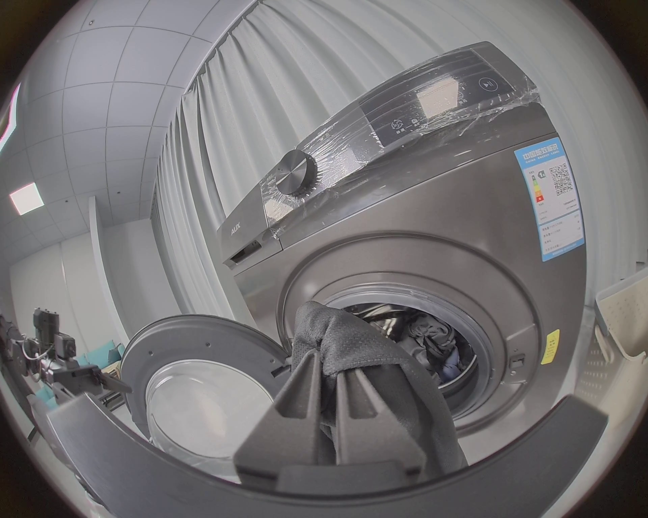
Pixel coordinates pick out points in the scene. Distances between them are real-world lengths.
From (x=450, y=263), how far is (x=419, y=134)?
0.434ft

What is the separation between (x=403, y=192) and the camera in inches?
6.33

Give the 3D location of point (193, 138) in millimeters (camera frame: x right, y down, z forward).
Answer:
(-1163, -1066, 1132)

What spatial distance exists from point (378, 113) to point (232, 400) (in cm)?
49.9

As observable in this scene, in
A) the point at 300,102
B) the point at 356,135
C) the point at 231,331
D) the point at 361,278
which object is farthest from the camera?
the point at 300,102

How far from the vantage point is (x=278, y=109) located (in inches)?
30.49

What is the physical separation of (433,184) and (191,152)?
6.375ft

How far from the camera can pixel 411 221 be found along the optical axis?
0.166 meters

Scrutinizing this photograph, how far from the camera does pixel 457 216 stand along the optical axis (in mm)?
141

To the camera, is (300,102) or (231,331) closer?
(231,331)

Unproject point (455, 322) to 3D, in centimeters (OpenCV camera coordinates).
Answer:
(15.3, 7.5, 16.9)

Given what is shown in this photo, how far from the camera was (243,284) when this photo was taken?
1.237 feet

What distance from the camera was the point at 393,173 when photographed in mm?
159

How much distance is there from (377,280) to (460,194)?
0.135 metres

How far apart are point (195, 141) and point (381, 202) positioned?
180.7cm

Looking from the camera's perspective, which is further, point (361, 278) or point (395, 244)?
point (361, 278)

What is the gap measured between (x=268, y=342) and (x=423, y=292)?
30.1 cm

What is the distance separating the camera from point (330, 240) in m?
0.222

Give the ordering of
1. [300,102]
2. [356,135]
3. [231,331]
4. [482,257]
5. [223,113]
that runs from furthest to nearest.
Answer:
[223,113] > [300,102] > [231,331] > [356,135] > [482,257]

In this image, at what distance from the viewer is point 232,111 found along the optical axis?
2.934ft

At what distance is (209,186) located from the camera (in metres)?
1.138

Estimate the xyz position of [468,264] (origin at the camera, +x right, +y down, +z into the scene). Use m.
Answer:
(0.149, 0.007, 0.151)

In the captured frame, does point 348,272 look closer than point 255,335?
Yes
